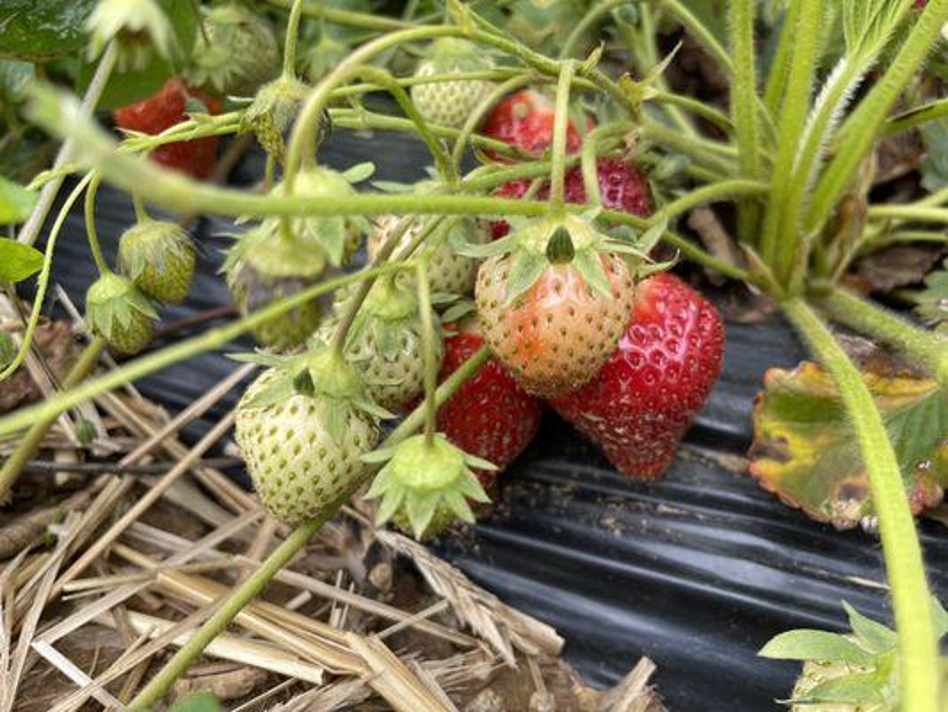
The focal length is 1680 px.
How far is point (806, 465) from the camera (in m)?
0.359
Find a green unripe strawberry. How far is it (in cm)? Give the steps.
Pixel: (306, 435)
Endpoints: (294, 524), (319, 347)
Size in the image = sqrt((319 - 294)^2 + (524 - 347)^2) = 179 px
Real size: about 3.4 cm
Depth = focal length * real size / size in the image = 1680 * 3.4 / 179 = 31.9 cm
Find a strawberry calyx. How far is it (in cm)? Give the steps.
Pixel: (559, 250)
Endpoints: (463, 253), (646, 246)
Size in the image = sqrt((646 - 463)^2 + (253 - 246)^2) = 183 px
Real size: about 3.4 cm
Depth = focal length * real size / size in the image = 1680 * 3.4 / 183 = 31.2 cm
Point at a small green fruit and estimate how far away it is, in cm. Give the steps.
Pixel: (159, 260)
Endpoints: (136, 225), (184, 299)
Size in the image = sqrt((184 - 136)^2 + (299 - 225)^2) = 88 px
Real size: about 1.8 cm
Depth = focal length * real size / size in the image = 1680 * 1.8 / 88 = 34.4 cm
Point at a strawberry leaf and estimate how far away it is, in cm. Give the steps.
Pixel: (831, 449)
Endpoints: (753, 444), (947, 442)
Size in the image = sqrt((947 - 753)^2 + (444 - 442)^2) = 194 px
Real size: about 4.1 cm
Depth = focal length * real size / size in the image = 1680 * 4.1 / 194 = 35.5 cm
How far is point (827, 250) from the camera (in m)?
0.410
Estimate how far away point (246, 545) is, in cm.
39.8
